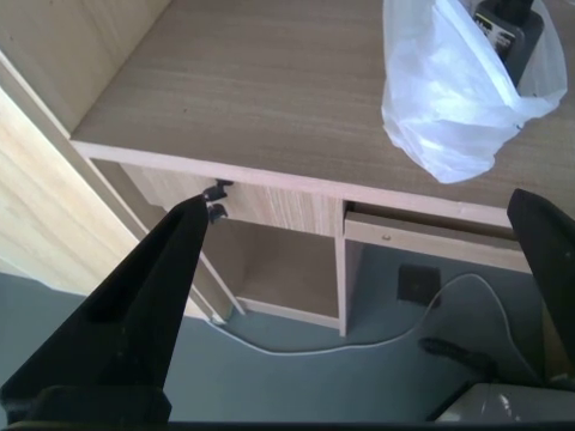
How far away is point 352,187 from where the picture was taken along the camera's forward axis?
1.318 ft

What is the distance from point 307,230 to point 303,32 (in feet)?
0.902

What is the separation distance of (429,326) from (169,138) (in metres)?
0.833

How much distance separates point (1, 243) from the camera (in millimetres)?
845

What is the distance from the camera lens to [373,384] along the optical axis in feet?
3.086

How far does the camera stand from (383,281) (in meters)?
1.080

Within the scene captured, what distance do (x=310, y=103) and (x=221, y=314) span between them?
2.294ft

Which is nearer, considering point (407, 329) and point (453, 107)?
point (453, 107)

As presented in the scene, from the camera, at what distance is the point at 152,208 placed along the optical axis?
2.117ft

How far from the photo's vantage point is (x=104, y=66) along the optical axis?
0.509m

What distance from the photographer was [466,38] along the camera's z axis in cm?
30.2

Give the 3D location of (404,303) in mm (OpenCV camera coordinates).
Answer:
(319, 240, 1038)

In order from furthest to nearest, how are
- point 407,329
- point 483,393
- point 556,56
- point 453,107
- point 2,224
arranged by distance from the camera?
1. point 407,329
2. point 483,393
3. point 2,224
4. point 556,56
5. point 453,107

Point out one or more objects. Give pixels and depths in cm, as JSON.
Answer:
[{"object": "bag", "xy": [464, 83], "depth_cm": 30.5}]

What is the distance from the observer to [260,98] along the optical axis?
18.87 inches

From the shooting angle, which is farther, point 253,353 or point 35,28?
point 253,353

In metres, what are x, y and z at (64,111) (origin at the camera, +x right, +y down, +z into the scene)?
(-0.251, -0.117, 0.463)

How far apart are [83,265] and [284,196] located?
57.6cm
